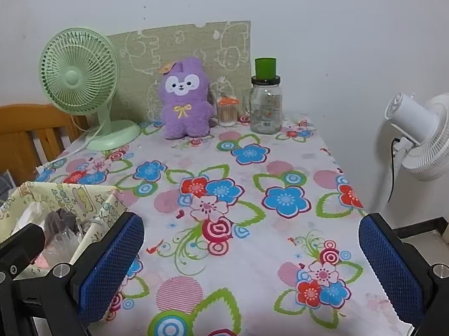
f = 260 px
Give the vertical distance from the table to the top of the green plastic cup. 18.2 cm.
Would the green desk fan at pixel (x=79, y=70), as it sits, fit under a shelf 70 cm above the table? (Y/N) Y.
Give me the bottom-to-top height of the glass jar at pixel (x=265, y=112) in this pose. 13.2 cm.
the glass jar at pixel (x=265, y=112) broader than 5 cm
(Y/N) Y.
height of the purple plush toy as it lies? 16.4 cm.
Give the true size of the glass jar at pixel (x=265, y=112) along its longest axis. 13.6 cm.
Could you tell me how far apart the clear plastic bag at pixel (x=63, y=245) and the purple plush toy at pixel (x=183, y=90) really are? 50.1 cm.
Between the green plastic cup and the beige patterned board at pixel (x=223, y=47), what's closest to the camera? The green plastic cup.
